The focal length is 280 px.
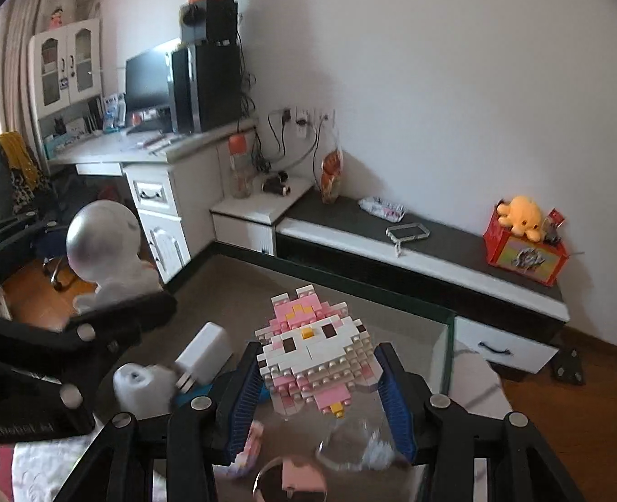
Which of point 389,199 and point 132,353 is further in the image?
point 389,199

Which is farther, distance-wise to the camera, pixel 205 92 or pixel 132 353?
pixel 205 92

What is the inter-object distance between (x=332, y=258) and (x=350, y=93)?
65.4cm

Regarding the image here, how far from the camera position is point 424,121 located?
912 mm

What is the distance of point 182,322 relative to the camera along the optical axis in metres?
0.270

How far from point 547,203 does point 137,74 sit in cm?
204.2

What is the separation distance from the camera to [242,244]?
1.114 metres

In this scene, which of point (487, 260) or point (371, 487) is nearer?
point (371, 487)

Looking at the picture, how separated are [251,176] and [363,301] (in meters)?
0.943

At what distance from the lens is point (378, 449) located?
0.540 ft

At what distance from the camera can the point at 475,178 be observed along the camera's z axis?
36.90 inches

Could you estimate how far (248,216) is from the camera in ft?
3.329

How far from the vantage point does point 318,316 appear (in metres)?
0.114

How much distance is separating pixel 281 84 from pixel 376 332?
1.126m

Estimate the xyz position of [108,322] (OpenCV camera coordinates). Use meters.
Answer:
(-0.076, 0.024, 0.083)

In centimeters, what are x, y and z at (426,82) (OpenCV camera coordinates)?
(41.8, -63.1, 82.5)

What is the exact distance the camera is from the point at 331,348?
91 millimetres

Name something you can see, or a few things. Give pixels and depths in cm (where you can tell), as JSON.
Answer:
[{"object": "box", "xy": [448, 345], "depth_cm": 21.5}, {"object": "white charger", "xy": [203, 355], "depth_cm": 21.1}, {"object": "round mirror", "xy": [290, 489]}]
